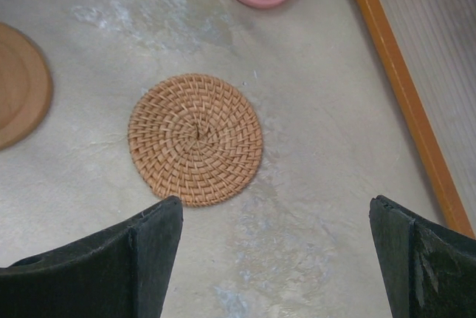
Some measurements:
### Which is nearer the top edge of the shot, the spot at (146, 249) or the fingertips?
The fingertips

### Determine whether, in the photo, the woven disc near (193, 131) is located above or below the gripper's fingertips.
Above

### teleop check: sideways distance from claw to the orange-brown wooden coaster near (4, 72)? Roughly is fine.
Left by 7 inches

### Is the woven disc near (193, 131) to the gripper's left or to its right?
Left

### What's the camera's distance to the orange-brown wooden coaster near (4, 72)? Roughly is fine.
8 inches

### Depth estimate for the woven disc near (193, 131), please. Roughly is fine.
9 inches

